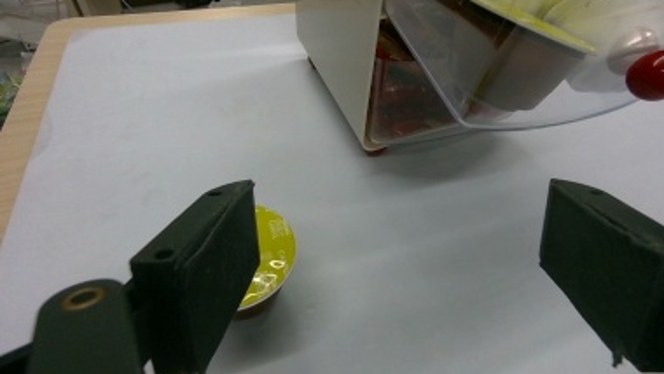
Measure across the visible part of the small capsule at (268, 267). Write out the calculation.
Actual size: about 5.0 cm
Endpoints: (260, 314), (279, 214)
Size in pixels = sqrt((279 - 260)^2 + (314 - 214)^2) = 102 px
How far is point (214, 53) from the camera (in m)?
0.35
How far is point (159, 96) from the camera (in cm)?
29.4
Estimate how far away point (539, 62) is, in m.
0.12
